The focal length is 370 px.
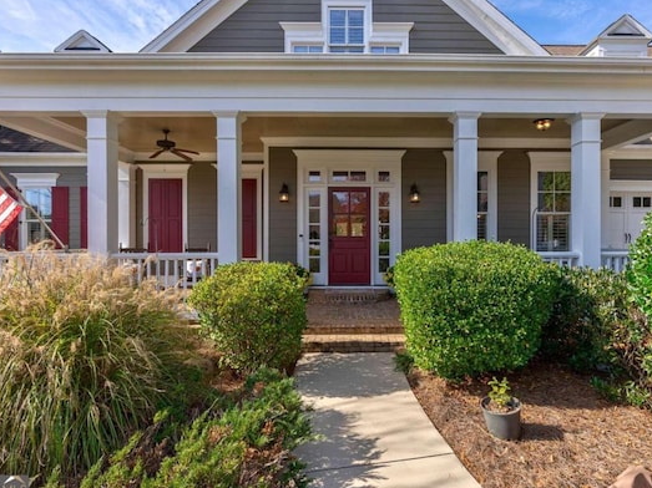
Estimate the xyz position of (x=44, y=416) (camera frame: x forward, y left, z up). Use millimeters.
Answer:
(2248, 1620, -995)

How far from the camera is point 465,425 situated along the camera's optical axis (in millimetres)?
2816

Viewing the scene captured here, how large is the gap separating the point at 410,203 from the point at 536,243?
113 inches

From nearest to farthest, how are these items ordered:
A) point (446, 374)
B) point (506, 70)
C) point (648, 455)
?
point (648, 455) < point (446, 374) < point (506, 70)

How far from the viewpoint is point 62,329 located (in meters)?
2.56

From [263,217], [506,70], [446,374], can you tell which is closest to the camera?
[446,374]

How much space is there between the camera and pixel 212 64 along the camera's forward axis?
4849mm

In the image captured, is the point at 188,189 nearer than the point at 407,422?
No

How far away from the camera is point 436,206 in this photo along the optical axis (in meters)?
7.62

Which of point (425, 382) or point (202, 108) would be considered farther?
point (202, 108)

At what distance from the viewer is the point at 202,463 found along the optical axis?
1977 mm

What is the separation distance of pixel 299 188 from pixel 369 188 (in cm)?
144

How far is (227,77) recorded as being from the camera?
4974mm

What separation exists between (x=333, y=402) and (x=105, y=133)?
4554mm

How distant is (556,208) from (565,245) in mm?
845

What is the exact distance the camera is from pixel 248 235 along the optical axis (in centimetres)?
866

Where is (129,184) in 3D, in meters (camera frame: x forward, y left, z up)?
(8.85, 4.58, 1.40)

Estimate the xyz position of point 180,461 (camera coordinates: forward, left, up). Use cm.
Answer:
(199, 75, -113)

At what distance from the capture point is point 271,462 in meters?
2.18

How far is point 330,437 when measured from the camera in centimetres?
285

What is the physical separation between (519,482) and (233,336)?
8.49 feet

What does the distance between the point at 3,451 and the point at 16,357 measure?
1.66ft

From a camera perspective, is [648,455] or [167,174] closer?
[648,455]
